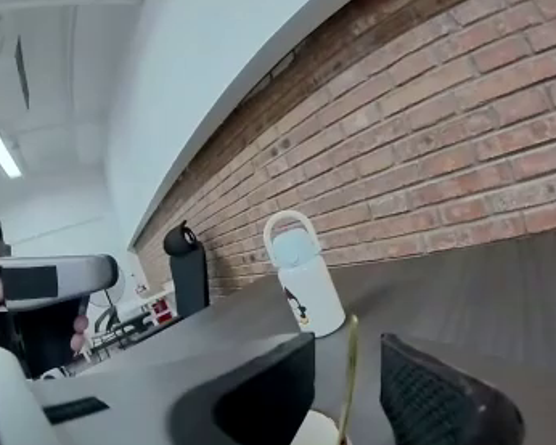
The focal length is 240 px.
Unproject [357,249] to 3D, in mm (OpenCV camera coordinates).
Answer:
(228, 82, 679)

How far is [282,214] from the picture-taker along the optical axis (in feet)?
1.34

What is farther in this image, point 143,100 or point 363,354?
point 143,100

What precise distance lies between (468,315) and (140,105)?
1.95 m

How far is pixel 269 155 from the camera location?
864 millimetres

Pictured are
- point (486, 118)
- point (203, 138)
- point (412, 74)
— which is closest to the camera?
point (486, 118)

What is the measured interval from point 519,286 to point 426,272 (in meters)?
0.20

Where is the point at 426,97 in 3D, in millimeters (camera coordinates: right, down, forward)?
(310, -280, 424)

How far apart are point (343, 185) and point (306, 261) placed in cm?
34.5

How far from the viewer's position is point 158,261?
8.616ft

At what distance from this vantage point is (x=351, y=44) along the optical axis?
0.52m

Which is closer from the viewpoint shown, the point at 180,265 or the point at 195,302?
the point at 195,302

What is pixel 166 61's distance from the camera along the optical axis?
42.20 inches

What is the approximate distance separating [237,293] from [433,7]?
3.434ft

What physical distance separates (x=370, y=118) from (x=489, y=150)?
294 mm

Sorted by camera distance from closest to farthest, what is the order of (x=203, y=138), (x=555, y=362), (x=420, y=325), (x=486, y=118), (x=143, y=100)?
(x=555, y=362), (x=420, y=325), (x=486, y=118), (x=203, y=138), (x=143, y=100)

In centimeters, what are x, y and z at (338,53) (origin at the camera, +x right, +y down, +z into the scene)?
(13.8, -45.3, 55.6)

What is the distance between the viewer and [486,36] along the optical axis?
0.29 meters

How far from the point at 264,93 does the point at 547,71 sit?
807 millimetres

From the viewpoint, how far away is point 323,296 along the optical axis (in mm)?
385

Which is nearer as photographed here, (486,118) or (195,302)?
(486,118)

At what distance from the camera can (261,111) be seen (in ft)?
2.76

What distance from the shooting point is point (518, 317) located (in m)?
0.19
